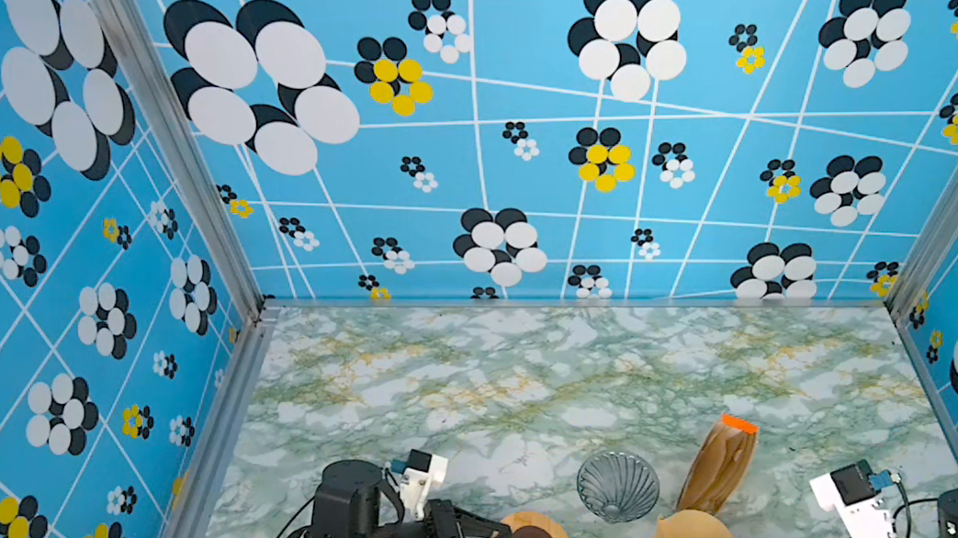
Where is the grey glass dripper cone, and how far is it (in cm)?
(614, 486), 95.2 cm
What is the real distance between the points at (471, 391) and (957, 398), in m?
0.792
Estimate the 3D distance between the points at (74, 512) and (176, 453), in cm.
26.0
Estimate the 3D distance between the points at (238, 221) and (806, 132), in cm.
91.6
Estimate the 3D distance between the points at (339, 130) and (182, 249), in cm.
31.1
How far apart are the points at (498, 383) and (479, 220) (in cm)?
27.9
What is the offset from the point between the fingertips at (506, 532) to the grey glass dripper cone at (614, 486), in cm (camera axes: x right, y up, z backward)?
14.5, 2.0, -18.3
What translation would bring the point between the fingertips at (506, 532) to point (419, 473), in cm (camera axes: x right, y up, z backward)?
-9.7, 7.0, 1.2
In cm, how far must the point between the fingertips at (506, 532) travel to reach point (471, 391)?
37.4
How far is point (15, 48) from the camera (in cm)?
70.6
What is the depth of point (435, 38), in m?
0.911
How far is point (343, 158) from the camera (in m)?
1.043
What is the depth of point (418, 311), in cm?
122.7
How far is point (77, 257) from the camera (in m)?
0.787
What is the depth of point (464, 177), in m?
1.073
